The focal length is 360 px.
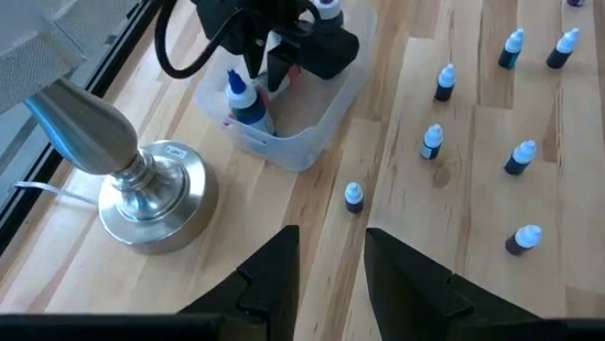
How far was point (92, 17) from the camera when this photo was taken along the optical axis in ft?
0.454

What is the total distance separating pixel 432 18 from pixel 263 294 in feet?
1.767

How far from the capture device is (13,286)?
397 mm

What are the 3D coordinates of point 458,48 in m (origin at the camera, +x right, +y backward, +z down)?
(0.207, -0.474, -0.162)

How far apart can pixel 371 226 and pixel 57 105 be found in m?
0.291

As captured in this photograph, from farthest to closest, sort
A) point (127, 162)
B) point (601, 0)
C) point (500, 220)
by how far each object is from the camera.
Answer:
point (601, 0) → point (500, 220) → point (127, 162)

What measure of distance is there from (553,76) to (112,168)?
49.9 centimetres

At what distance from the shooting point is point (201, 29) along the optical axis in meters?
0.571

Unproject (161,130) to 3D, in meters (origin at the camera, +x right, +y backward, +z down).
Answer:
(-0.188, -0.479, -0.053)

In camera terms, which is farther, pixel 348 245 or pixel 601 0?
pixel 601 0

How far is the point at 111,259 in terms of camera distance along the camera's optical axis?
0.397 meters

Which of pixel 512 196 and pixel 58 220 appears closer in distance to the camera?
pixel 512 196

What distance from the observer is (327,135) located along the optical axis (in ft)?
1.389

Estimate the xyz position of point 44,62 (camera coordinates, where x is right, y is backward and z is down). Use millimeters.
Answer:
(-93, -129, -39)

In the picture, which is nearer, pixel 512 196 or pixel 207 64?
pixel 512 196

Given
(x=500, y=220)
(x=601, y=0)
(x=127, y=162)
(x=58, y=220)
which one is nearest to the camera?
(x=127, y=162)

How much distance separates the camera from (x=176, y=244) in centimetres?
38.3

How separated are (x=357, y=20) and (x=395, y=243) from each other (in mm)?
493

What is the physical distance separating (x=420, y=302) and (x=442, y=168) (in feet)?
1.150

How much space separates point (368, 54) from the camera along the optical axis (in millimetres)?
478

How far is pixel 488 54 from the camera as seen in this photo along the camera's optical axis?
0.461m

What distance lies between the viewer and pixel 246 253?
377 mm

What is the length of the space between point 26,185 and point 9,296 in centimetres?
13.3
